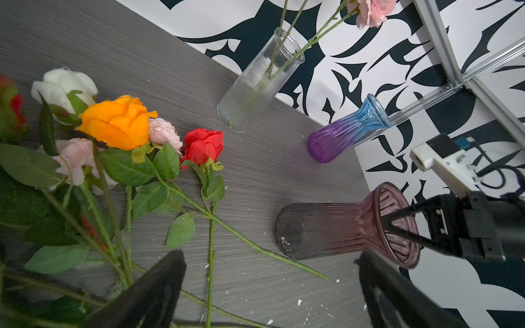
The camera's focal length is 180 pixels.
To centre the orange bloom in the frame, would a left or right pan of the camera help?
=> left
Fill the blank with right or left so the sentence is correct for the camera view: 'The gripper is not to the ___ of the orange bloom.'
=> left
